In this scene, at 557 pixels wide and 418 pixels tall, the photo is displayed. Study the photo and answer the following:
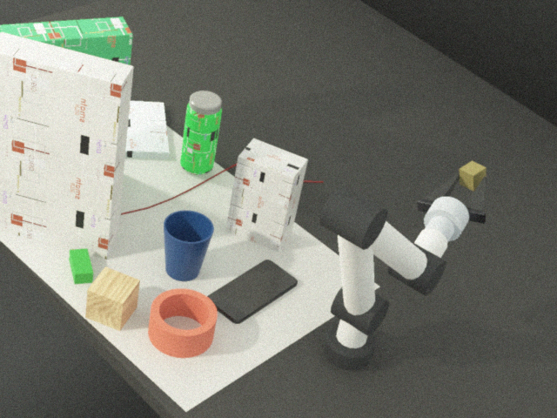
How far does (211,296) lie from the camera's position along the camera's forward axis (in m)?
1.797

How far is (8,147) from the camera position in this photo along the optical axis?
5.700ft

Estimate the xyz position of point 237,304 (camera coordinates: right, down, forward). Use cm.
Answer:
(-6.6, 15.1, 179.2)

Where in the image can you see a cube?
[472, 175]

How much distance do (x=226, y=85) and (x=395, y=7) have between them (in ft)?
1.703

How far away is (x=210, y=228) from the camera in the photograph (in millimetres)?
1804

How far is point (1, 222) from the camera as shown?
1.836 metres

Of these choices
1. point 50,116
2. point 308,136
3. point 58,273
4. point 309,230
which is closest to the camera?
point 50,116

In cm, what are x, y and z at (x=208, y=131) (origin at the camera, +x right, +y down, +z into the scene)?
(-12.3, -13.6, 197.8)

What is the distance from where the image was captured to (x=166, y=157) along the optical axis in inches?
81.26

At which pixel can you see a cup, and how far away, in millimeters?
[184, 253], 1775 millimeters

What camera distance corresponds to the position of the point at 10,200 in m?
1.802

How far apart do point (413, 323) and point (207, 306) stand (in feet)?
1.147

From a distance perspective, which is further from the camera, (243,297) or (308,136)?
(308,136)

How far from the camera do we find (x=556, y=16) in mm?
2271

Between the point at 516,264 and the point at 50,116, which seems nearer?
the point at 50,116

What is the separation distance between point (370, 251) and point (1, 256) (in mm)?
1457

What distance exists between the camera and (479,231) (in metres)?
2.051

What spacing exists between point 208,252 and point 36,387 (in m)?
0.760
